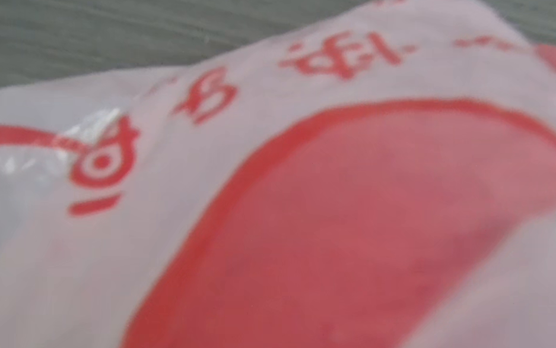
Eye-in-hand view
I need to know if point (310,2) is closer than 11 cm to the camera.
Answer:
no
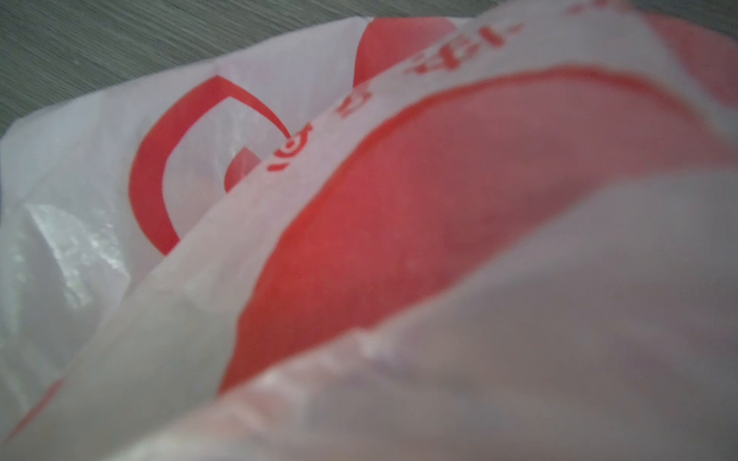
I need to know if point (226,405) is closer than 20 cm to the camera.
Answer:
yes
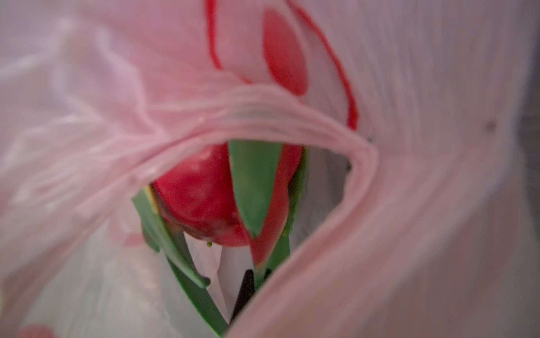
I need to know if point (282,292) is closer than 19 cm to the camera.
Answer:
yes
